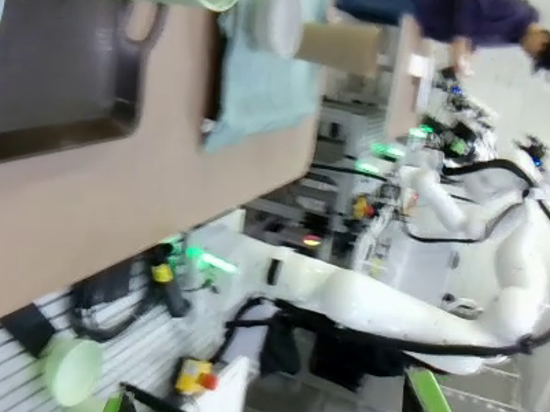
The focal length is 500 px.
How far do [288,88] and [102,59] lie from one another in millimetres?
452

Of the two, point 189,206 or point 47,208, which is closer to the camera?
point 47,208

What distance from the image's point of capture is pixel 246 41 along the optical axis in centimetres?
71.8

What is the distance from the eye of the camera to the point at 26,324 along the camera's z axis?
2.017 feet

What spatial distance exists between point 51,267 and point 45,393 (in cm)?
32.5

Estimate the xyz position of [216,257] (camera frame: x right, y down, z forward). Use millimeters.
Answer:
(-124, 109, 1042)

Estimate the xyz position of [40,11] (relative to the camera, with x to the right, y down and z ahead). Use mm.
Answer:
(-210, -179, 395)

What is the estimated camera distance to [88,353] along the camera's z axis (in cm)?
71.9

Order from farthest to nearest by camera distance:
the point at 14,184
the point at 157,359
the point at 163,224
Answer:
the point at 157,359
the point at 163,224
the point at 14,184

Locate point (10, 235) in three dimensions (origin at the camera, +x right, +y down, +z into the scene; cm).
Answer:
(-26.3, 2.9, 44.8)

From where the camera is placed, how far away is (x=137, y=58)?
51.6 cm

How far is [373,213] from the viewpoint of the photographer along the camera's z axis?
97.29 inches

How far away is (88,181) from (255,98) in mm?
339

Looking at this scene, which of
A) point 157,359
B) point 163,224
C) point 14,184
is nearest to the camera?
point 14,184

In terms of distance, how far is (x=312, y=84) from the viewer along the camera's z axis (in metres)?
1.014

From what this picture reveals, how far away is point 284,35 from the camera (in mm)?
753

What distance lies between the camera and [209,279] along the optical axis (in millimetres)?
1044

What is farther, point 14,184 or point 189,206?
point 189,206

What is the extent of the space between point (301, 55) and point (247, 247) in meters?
0.422

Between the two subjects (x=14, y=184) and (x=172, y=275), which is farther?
(x=172, y=275)

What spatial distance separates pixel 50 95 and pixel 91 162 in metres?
0.108

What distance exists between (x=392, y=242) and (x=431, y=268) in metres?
0.232

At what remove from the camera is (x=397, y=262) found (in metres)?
2.404
